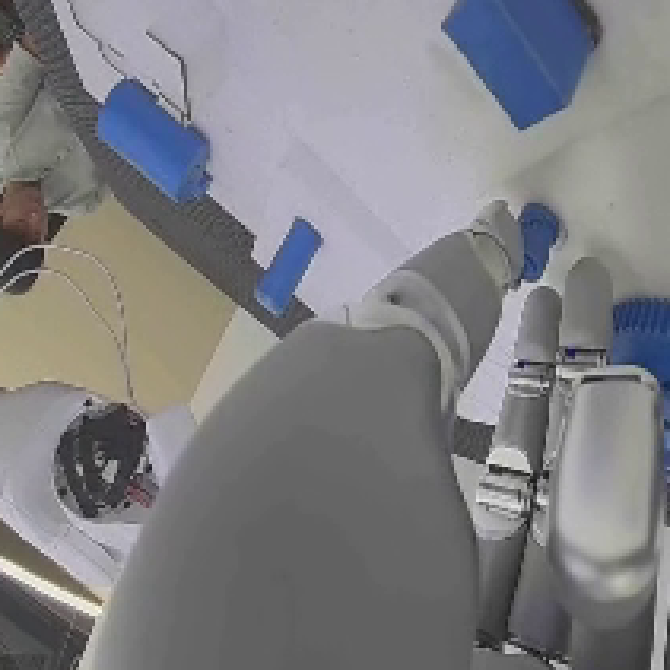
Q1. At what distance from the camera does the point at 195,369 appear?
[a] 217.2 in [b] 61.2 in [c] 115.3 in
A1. b

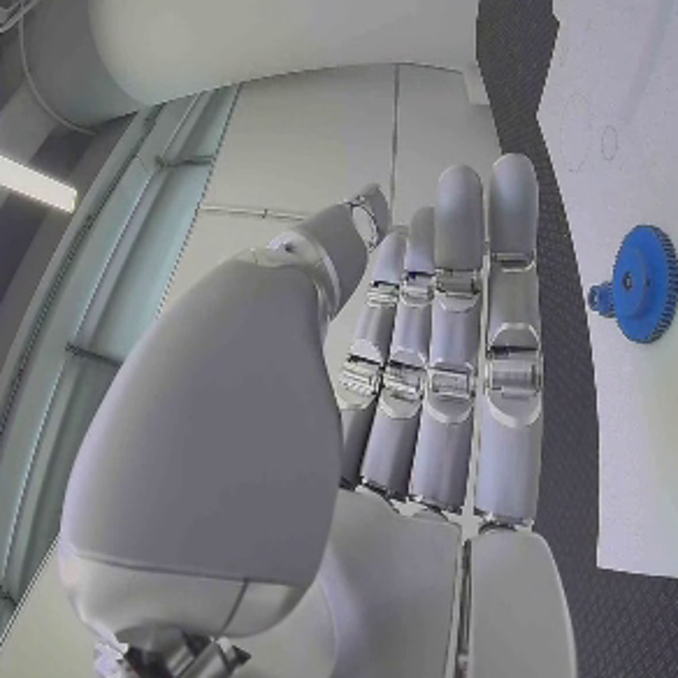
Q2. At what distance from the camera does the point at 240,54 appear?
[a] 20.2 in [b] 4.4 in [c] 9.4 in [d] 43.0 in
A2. d

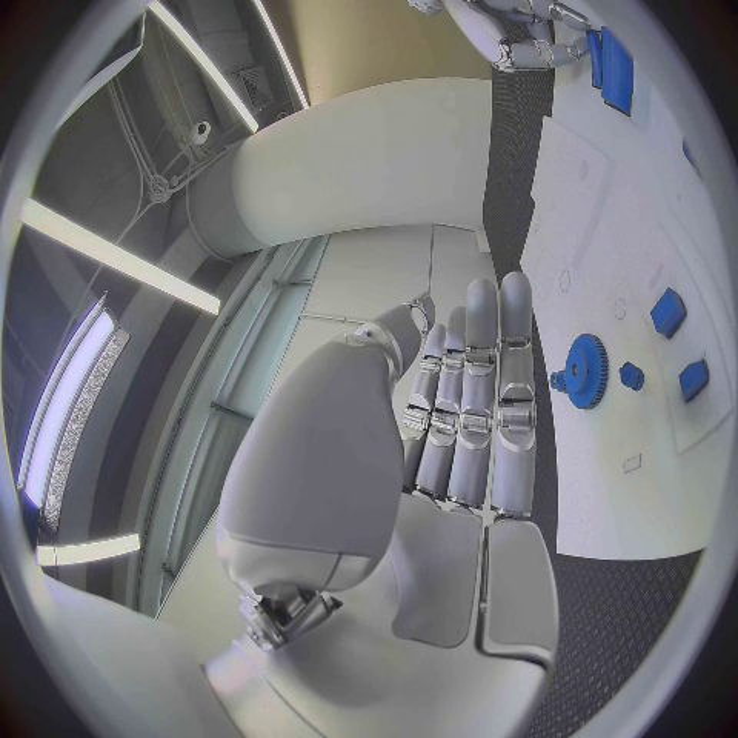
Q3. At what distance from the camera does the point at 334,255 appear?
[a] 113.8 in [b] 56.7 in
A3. b

